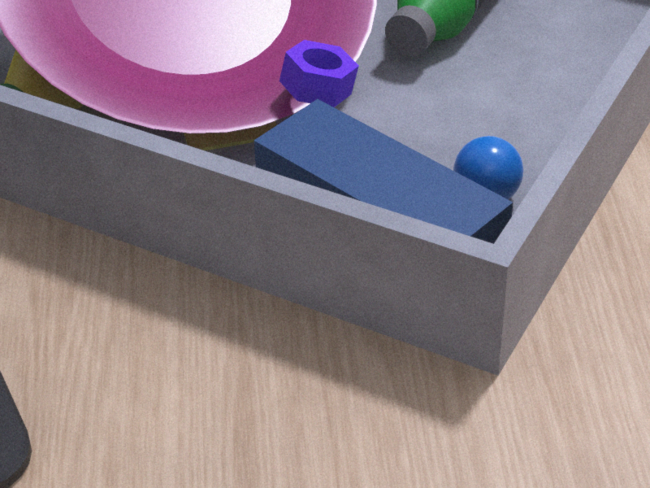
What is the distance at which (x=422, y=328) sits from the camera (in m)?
0.74

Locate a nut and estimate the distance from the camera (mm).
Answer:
[318, 72], 836 mm

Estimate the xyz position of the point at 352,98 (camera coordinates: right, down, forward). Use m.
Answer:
(0.017, -0.092, 0.910)

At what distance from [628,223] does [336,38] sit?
0.22 m

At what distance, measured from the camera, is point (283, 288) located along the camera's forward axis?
2.535 feet

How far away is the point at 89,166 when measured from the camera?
789 mm

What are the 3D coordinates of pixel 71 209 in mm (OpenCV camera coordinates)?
(-145, -20, 821)

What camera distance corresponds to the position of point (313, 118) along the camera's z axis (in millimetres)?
820

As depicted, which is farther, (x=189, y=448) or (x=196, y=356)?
(x=196, y=356)

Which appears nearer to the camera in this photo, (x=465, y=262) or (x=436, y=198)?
(x=465, y=262)

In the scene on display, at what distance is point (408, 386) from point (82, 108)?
30.9cm

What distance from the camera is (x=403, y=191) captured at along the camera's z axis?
77.0 cm

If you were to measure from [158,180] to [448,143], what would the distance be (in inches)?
7.73

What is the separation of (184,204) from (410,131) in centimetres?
17.7

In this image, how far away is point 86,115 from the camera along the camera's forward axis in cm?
78.1

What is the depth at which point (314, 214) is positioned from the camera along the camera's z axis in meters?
0.73

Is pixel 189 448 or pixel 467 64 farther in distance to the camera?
pixel 467 64

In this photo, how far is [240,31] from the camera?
35.43 inches
